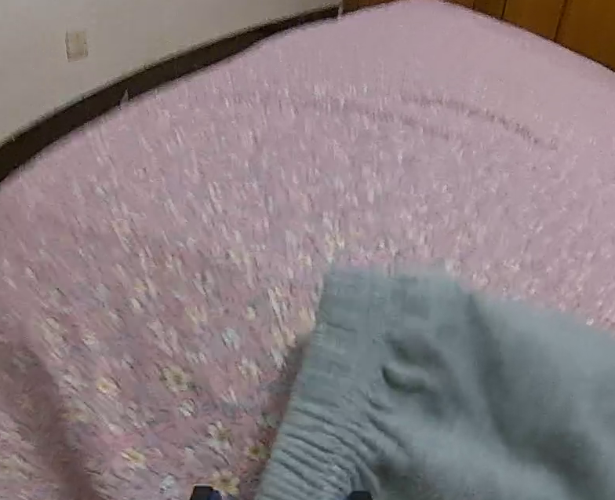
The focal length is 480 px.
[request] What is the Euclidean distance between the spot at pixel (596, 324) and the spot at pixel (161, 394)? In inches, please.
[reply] Estimated: 9.1 inches.
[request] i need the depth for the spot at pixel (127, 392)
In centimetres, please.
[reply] That's 17.9 centimetres.
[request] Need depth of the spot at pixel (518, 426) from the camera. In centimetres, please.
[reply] Approximately 13.7 centimetres.
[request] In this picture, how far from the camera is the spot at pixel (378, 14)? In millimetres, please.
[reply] Depth: 888 millimetres.
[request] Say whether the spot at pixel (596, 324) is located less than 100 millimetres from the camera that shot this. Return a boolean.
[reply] False
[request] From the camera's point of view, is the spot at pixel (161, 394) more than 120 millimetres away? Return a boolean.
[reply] True
